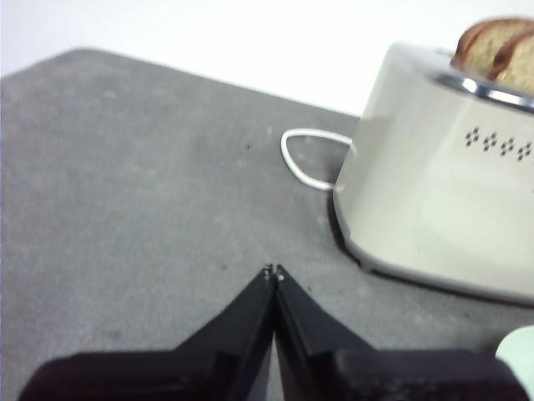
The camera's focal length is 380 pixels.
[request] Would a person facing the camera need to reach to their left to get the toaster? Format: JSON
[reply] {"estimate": "yes"}
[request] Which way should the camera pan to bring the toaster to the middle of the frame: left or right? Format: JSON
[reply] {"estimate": "right"}
